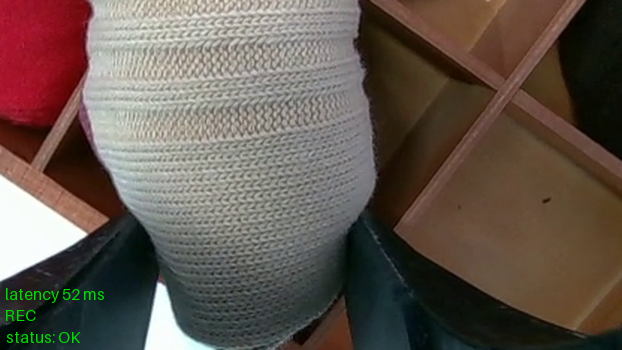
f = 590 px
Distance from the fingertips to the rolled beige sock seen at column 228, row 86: 2.1 in.
